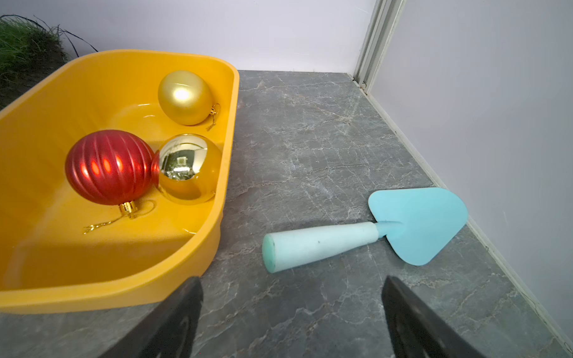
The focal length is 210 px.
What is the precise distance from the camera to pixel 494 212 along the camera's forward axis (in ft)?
0.779

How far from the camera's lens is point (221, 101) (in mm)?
275

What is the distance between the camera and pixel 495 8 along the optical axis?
0.769 feet

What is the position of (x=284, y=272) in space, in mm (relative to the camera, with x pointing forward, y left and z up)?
(175, 1, -70)

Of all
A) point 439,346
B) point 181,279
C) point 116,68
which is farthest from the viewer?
point 116,68

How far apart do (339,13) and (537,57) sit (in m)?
0.275

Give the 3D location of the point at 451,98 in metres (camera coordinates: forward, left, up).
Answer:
(0.288, -0.232, 0.106)

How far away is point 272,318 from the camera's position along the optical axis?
15.5 cm

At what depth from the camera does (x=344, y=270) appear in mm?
180

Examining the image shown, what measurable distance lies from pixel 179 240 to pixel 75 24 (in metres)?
0.377

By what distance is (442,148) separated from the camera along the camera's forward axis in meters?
0.298

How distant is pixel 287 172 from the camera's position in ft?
0.793

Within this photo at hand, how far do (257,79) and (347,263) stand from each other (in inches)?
12.65

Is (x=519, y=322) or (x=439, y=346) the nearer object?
(x=439, y=346)

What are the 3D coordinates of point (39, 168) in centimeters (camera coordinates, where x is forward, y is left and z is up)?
(17.8, 20.3, 0.8)

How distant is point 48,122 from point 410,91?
0.455 m

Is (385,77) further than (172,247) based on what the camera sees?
Yes

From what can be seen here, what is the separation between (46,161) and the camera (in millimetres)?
183

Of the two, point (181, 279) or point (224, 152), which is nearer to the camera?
point (181, 279)

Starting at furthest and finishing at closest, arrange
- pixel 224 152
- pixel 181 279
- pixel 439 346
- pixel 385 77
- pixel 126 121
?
1. pixel 385 77
2. pixel 126 121
3. pixel 224 152
4. pixel 181 279
5. pixel 439 346

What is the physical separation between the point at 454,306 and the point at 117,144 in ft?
0.962

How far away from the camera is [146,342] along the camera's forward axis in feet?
0.225

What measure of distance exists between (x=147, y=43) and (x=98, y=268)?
34.6 centimetres
